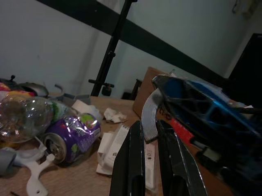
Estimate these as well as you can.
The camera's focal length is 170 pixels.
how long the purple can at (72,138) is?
Roughly 3.8 in.
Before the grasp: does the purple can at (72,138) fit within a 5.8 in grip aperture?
Yes.
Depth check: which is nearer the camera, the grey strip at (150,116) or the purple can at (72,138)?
The grey strip.
